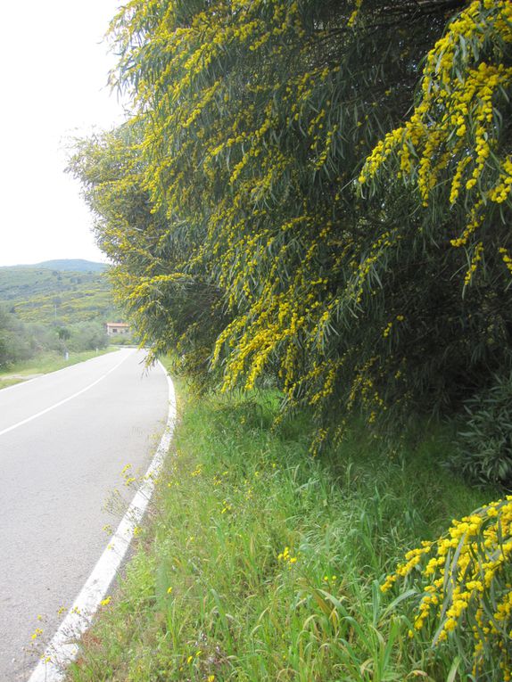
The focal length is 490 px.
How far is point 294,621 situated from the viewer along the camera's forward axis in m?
2.16

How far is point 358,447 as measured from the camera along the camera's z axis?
4414 millimetres

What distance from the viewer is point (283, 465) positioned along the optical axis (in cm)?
431

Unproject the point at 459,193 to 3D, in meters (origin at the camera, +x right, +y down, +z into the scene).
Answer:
(0.86, -0.62, 2.07)

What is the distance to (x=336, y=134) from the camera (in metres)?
2.69

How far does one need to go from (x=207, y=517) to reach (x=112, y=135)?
20.2ft

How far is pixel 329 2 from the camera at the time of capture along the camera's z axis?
269 cm

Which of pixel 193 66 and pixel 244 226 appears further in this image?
pixel 244 226

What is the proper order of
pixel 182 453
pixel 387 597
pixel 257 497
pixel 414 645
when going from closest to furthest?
pixel 414 645
pixel 387 597
pixel 257 497
pixel 182 453

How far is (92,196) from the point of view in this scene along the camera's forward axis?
7.77 m

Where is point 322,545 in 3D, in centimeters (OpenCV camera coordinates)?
(38, 117, 281)

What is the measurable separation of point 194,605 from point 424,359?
2.30 m

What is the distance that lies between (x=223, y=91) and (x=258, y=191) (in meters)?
0.59

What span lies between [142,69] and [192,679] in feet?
10.7

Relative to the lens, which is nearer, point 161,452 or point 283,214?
point 283,214

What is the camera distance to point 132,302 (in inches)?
227

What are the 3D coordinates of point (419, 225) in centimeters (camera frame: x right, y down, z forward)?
(89, -63, 268)

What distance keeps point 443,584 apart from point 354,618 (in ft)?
3.22

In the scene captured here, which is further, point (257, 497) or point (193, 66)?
point (257, 497)

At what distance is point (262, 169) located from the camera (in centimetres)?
297

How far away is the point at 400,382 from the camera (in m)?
3.70

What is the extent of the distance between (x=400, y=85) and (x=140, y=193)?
4.82m

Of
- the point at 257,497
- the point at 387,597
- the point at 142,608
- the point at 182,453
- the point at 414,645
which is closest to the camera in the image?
the point at 414,645
